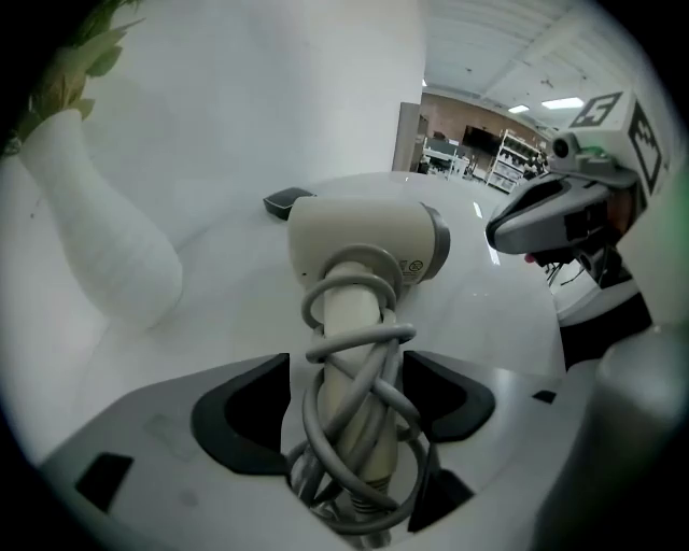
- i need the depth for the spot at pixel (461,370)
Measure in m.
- 0.067 m.
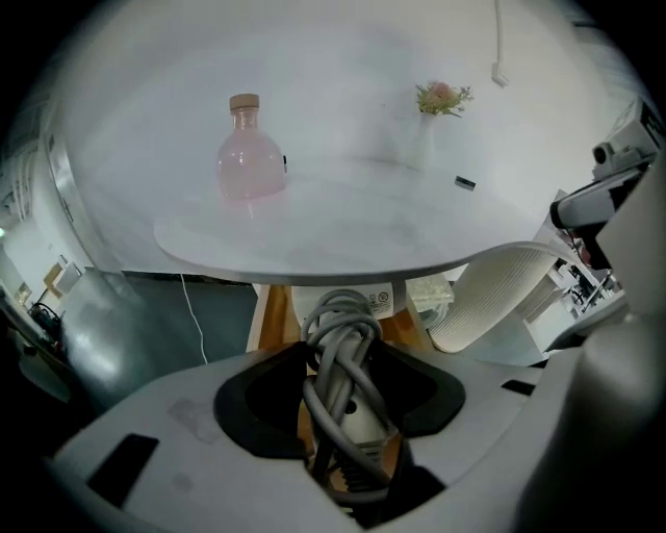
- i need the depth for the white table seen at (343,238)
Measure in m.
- 0.092 m.
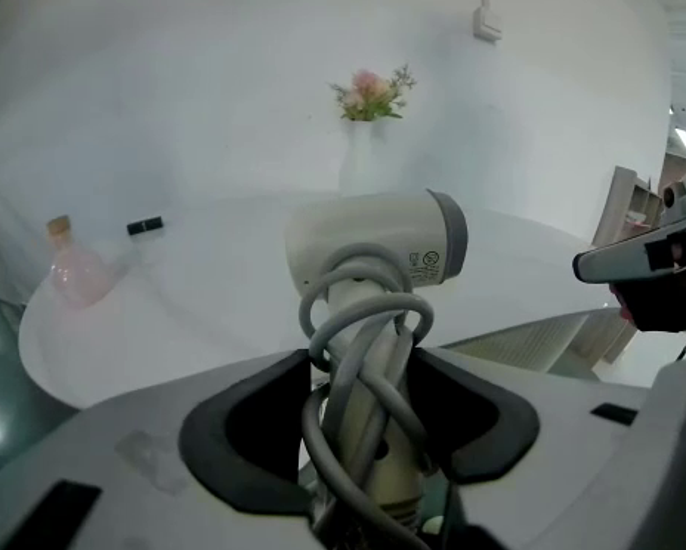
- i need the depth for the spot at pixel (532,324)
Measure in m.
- 0.210 m.
